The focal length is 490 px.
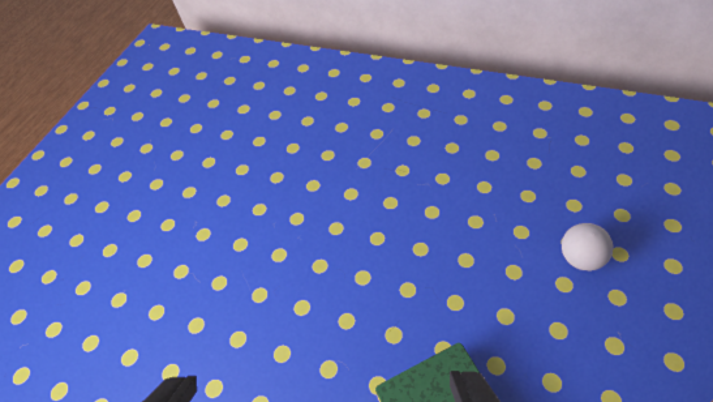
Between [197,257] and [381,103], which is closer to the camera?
[197,257]

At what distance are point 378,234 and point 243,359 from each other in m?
0.162

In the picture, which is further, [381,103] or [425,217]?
[381,103]

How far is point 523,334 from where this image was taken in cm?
40.1

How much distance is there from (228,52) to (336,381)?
456mm

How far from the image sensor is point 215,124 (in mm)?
582

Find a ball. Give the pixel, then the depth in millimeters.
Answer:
[587,247], 398 millimeters

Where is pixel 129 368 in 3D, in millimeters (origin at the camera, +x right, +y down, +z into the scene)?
(-191, 141, 425)

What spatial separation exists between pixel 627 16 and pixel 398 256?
38.2 centimetres

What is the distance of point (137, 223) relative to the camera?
512mm

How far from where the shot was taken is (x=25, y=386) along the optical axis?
0.427 m

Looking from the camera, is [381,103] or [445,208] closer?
[445,208]

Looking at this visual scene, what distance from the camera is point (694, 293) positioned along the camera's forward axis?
1.322 feet

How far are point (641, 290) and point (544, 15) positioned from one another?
0.340 meters

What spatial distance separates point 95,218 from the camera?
52.2 centimetres

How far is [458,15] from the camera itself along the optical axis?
2.026ft

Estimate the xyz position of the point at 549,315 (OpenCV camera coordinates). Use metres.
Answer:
(0.159, 0.094, 0.407)

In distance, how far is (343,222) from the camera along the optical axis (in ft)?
1.584
